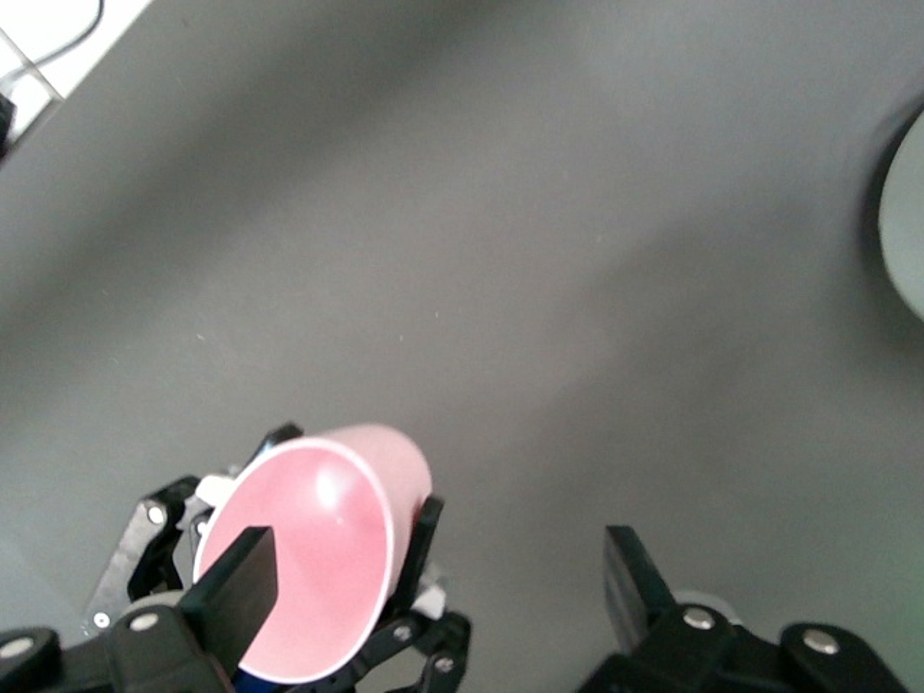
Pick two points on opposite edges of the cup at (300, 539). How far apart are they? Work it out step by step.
Real size ≈ 7.3 cm
Endpoints: (225, 499), (393, 589)
Size in the image = √((393 − 225)² + (589 − 499)²) = 191 px
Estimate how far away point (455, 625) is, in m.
0.23
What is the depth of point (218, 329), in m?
0.56
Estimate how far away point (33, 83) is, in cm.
51.8
